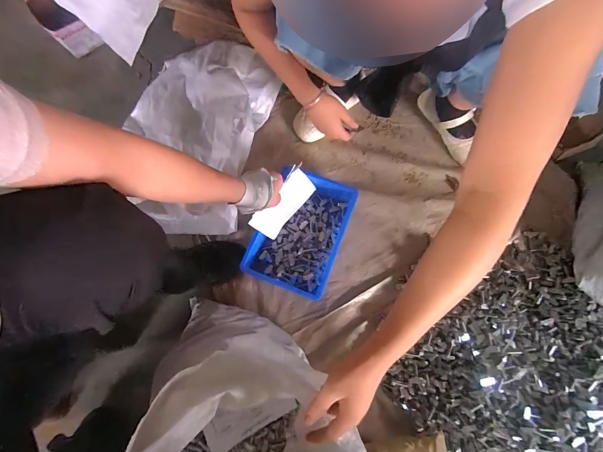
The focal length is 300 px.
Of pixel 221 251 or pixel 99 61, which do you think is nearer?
pixel 221 251

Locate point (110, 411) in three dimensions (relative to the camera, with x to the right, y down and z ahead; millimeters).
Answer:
(-364, 355, 573)

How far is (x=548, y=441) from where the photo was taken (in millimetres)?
536

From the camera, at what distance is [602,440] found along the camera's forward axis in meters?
0.54

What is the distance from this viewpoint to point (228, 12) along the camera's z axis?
0.70 meters

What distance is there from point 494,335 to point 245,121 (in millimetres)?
660

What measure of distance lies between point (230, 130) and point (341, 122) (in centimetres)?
22.9

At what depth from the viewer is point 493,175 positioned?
0.30m

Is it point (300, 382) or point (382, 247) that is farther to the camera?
point (382, 247)

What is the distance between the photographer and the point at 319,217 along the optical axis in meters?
0.68

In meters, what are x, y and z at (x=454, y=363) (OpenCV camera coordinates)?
(0.298, 0.267, 0.583)

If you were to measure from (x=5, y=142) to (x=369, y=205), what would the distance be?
616mm

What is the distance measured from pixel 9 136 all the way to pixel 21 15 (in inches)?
35.79

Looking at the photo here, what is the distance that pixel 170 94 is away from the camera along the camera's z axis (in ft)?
2.28

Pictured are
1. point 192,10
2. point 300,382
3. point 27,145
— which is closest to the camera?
point 27,145

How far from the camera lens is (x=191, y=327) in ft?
1.84

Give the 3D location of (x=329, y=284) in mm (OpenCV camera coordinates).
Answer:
(61, 127, 655)

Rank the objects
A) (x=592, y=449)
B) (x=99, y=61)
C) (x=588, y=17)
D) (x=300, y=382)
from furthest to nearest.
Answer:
1. (x=99, y=61)
2. (x=592, y=449)
3. (x=300, y=382)
4. (x=588, y=17)

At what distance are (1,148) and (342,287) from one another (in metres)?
0.57

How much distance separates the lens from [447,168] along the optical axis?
725 mm

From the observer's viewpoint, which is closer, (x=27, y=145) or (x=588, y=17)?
(x=27, y=145)

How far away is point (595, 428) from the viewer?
53.9 centimetres

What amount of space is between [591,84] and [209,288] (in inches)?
27.23
